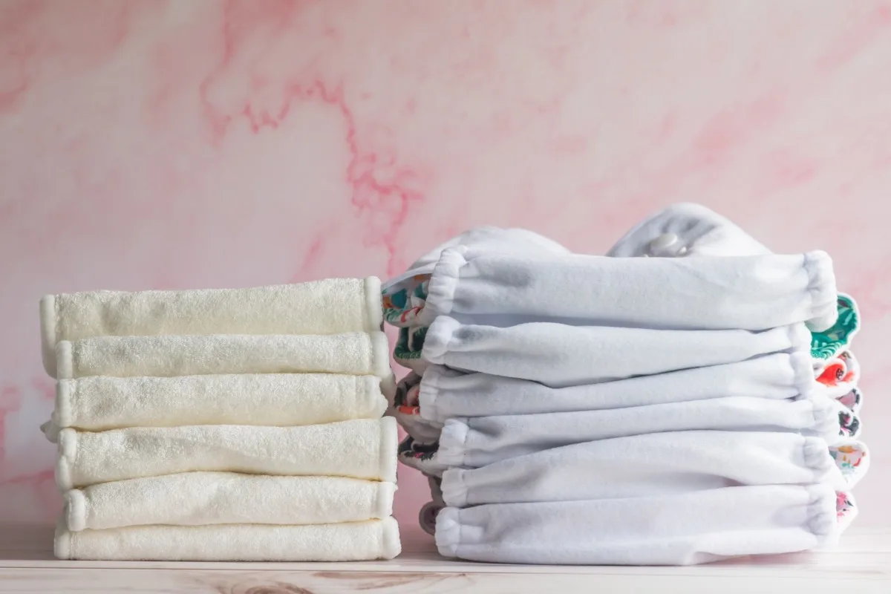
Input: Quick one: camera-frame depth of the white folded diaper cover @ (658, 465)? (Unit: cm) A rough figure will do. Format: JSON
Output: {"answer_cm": 57}
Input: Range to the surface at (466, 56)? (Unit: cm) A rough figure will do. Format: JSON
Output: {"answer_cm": 77}
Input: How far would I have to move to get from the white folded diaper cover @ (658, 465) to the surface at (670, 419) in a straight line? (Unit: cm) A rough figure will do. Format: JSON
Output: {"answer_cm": 2}
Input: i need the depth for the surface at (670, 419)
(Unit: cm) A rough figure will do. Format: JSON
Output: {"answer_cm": 57}
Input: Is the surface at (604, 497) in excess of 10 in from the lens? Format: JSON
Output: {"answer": true}
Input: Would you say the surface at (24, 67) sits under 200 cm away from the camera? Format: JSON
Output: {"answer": true}
